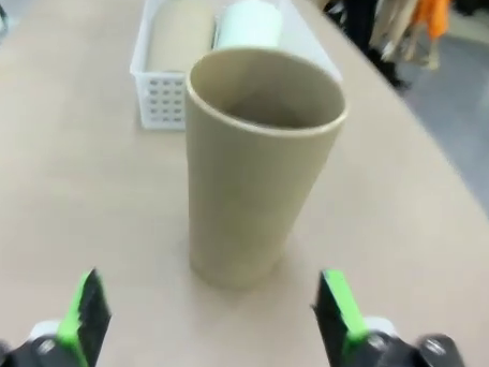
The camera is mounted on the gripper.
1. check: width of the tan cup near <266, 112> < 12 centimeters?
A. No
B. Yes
B.
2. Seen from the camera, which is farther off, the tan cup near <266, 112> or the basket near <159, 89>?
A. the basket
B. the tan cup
A.
